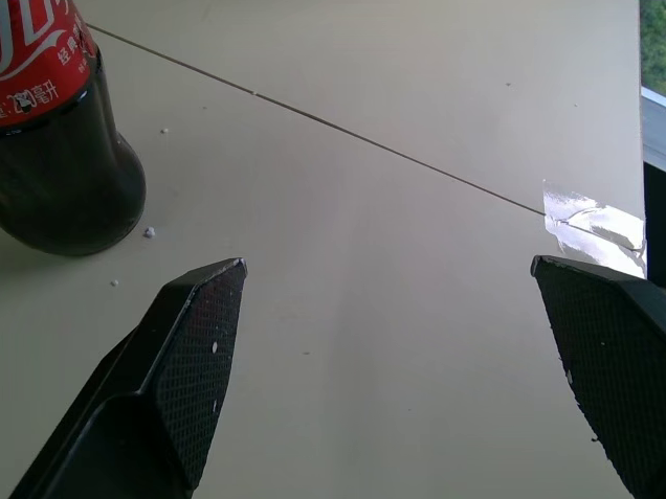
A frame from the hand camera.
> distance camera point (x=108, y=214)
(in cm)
Close to 17.2cm.
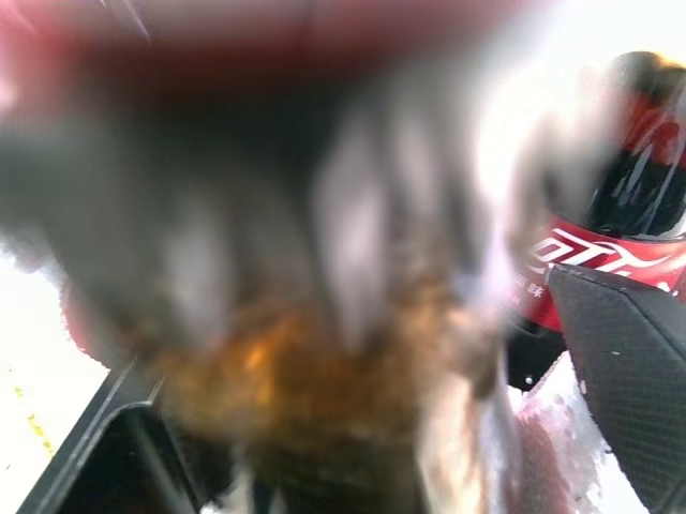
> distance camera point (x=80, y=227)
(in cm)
Close to 9.4cm.
